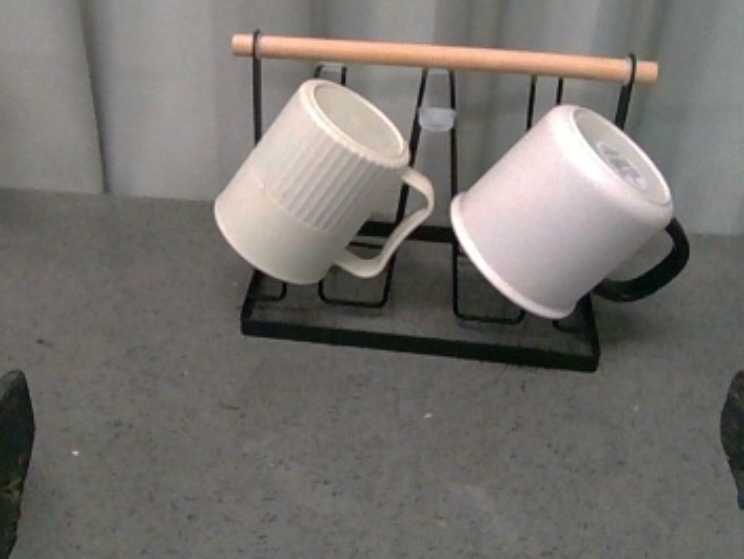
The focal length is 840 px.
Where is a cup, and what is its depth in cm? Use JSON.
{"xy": [329, 157], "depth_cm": 45.3}
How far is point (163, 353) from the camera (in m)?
0.527
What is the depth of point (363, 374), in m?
0.511
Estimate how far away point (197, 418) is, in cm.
47.9
